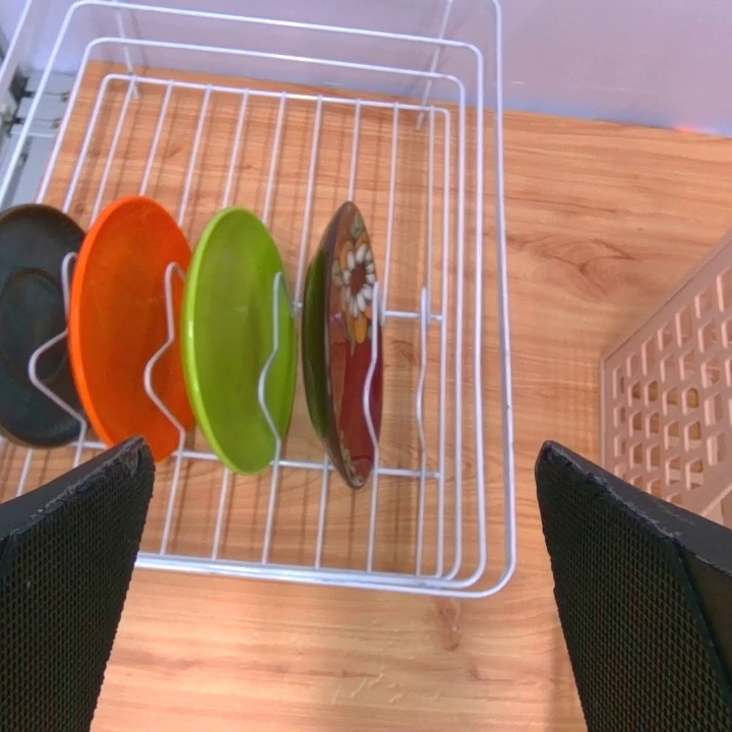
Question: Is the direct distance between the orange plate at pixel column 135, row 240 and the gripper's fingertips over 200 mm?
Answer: Yes.

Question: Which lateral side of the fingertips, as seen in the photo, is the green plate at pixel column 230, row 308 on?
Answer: Left.

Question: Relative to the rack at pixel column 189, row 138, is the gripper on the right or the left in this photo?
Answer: Right.

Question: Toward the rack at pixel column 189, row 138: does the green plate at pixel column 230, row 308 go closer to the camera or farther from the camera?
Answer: Farther.

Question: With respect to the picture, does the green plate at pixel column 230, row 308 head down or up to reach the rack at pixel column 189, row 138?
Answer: Up.

